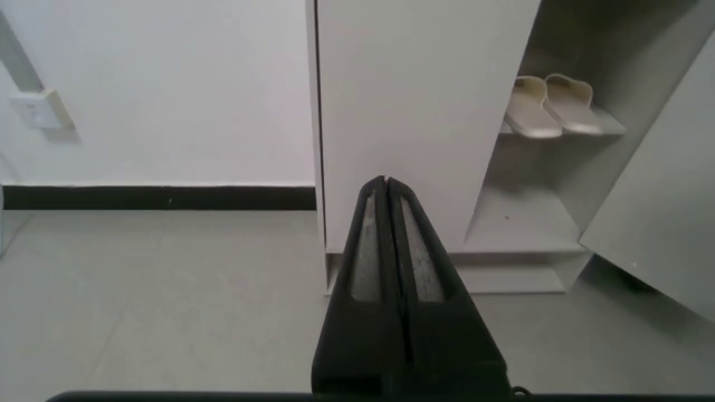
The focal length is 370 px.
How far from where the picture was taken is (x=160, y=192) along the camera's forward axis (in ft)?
2.871

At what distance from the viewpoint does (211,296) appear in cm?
73.4

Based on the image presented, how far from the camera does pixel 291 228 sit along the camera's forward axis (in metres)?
0.877

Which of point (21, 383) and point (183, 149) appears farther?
point (183, 149)

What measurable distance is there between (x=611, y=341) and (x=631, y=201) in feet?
0.955

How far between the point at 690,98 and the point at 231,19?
2.297 ft

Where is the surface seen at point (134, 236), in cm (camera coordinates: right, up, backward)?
(-51.2, -6.9, -84.9)

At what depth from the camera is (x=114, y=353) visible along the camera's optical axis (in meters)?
0.648

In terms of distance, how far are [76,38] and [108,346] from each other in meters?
0.558

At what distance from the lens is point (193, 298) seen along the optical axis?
729 millimetres

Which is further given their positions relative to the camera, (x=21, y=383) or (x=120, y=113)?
(x=120, y=113)

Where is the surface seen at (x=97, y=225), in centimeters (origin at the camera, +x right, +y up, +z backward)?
(-61.7, -4.5, -87.5)

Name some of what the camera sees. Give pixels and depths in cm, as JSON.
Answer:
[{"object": "closed door", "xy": [425, 101], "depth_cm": 45.8}]

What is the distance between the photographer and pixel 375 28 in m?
0.397

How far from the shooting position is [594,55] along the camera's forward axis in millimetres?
664

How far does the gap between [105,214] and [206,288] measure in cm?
37.6

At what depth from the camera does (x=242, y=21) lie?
2.124 feet
